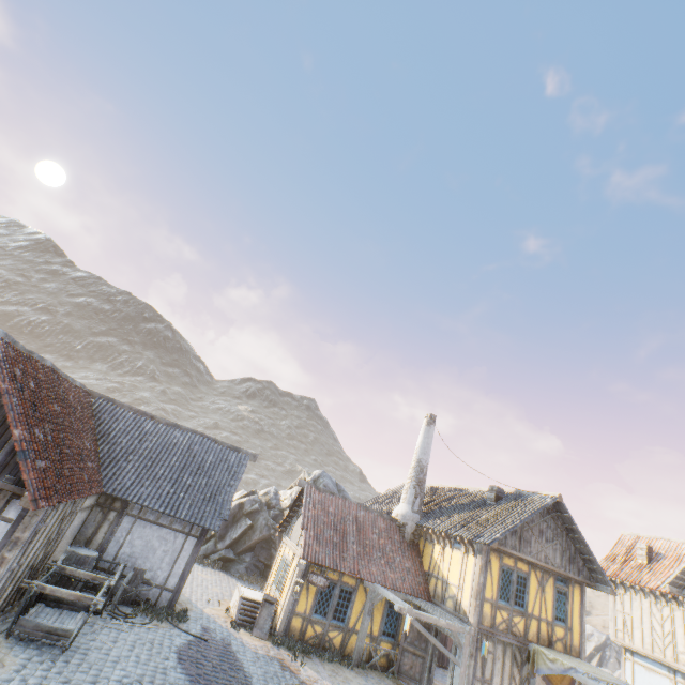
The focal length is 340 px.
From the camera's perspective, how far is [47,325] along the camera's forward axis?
79688 millimetres

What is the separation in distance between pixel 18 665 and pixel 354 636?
11.6 m

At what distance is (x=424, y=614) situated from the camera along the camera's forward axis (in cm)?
1270

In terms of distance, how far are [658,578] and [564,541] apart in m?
8.07

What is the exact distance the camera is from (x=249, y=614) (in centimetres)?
1395

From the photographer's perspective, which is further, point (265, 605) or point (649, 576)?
point (649, 576)

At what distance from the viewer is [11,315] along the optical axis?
75.4m

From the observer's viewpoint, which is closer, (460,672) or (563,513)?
(460,672)

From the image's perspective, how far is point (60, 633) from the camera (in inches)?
330

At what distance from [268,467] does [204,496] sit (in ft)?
218

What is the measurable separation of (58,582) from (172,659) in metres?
4.33

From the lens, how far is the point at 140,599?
1176 centimetres

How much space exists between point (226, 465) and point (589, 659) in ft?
185

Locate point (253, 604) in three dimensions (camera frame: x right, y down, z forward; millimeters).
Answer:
(-3753, 10989, 14383)

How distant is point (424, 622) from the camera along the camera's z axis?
48.9 ft

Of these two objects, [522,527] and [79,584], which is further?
[522,527]

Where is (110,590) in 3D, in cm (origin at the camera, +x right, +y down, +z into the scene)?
(-766, 820, 1133)

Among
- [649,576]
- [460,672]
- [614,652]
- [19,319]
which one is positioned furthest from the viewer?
[19,319]

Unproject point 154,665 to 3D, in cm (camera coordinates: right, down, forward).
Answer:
(-497, 854, 906)

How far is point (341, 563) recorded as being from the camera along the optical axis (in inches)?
589

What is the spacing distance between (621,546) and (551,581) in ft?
35.9

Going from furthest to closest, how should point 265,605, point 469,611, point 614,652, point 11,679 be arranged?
point 614,652, point 265,605, point 469,611, point 11,679

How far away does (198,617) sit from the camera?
12.9 meters
